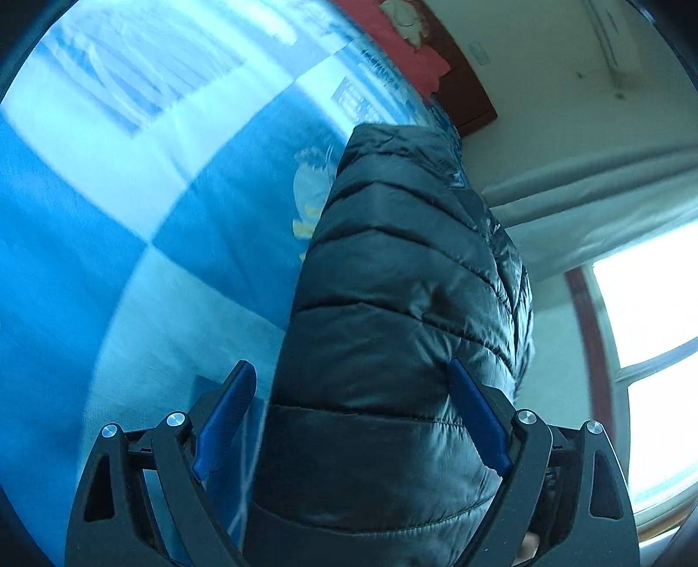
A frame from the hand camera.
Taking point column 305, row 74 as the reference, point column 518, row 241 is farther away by 49.3 cm.
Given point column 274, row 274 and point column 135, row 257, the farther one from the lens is point column 274, row 274.
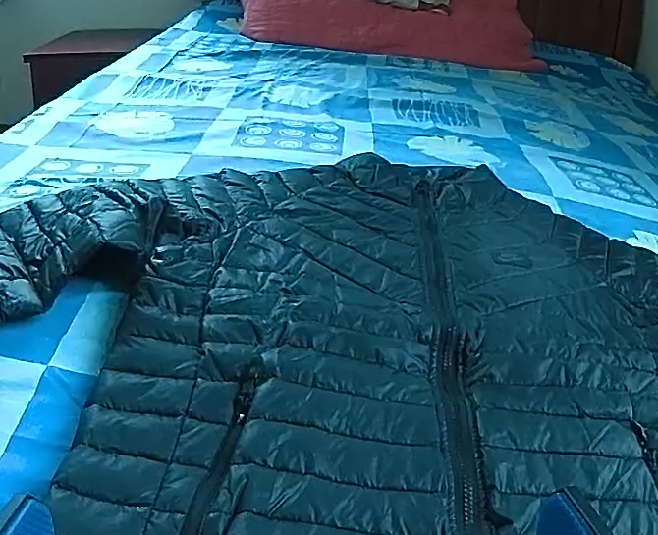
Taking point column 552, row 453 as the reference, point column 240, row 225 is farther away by 19.8 cm.
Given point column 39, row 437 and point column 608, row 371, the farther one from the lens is point column 608, row 371.
